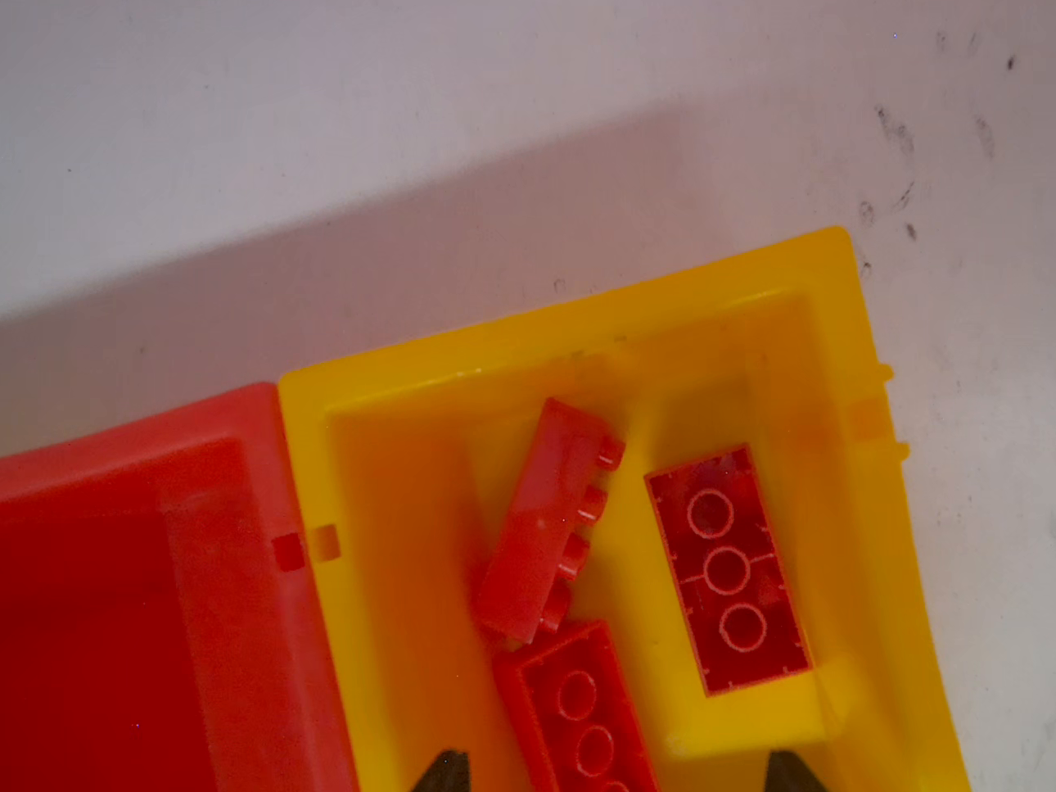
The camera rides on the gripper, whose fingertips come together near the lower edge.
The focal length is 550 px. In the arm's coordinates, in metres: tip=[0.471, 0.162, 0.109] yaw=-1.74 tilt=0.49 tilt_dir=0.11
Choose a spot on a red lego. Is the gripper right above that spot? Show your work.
Red lego: pixel (708, 503)
Going straight down, the gripper lands at: (643, 632)
Gap right in the image ≈ 0.020 m
Gap up in the image ≈ 0.041 m
Image right, in the arm's axes = (cos(yaw), sin(yaw)) = (cos(-1.74), sin(-1.74)) = (-0.168, -0.986)
Image up, in the arm's axes = (-sin(yaw), cos(yaw)) = (0.986, -0.168)
Move = gap right · image right + gap up · image up = 0.020 · (-0.168, -0.986) + 0.041 · (0.986, -0.168) = (0.037, -0.027) m
Target = tip + move = (0.471, 0.162) + (0.037, -0.027) = (0.508, 0.135) m
Length of the move = √(0.037² + (-0.027)²) = 0.046 m
Lined up (within 0.02 m)? 0.046 ≥ 0.02, so no
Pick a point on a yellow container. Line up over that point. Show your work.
Yellow container: pixel (386, 438)
Going straight down, the gripper lands at: (643, 632)
Gap right in the image ≈ -0.056 m
Gap up in the image ≈ 0.057 m
Image right, in the arm's axes = (cos(yaw), sin(yaw)) = (cos(-1.74), sin(-1.74)) = (-0.168, -0.986)
Image up, in the arm's axes = (-sin(yaw), cos(yaw)) = (0.986, -0.168)
Move = gap right · image right + gap up · image up = -0.056 · (-0.168, -0.986) + 0.057 · (0.986, -0.168) = (0.066, 0.046) m
Target = tip + move = (0.471, 0.162) + (0.066, 0.046) = (0.537, 0.208) m
Length of the move = √(0.066² + 0.046²) = 0.080 m
Lined up to begin with (within 0.02 m)? 0.080 ≥ 0.02, so no
